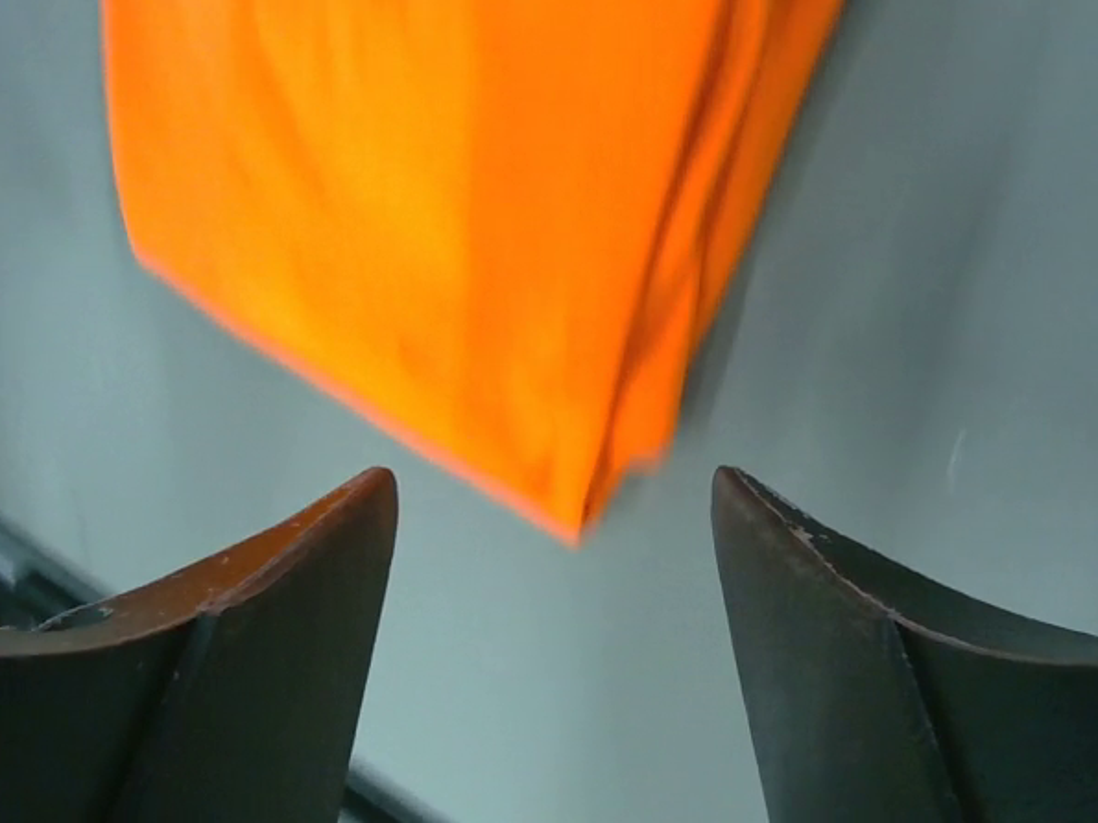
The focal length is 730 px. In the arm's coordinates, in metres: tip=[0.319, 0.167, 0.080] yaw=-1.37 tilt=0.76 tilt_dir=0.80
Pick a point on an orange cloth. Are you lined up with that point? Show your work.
Orange cloth: pixel (456, 172)
Where the gripper would land, going straight down: (641, 420)
Gap right in the image ≈ -0.050 m
Gap up in the image ≈ 0.062 m
Image right, in the arm's axes = (cos(yaw), sin(yaw)) = (cos(-1.37), sin(-1.37)) = (0.199, -0.980)
Image up, in the arm's axes = (-sin(yaw), cos(yaw)) = (0.980, 0.199)
Move = gap right × image right + gap up × image up = -0.050 × (0.199, -0.980) + 0.062 × (0.980, 0.199) = (0.051, 0.061) m
New position = tip + move = (0.319, 0.167) + (0.051, 0.061) = (0.370, 0.228) m
Distance to move = √(0.051² + 0.061²) = 0.080 m
Lined up (within 0.02 m)? 0.080 ≥ 0.02, so no
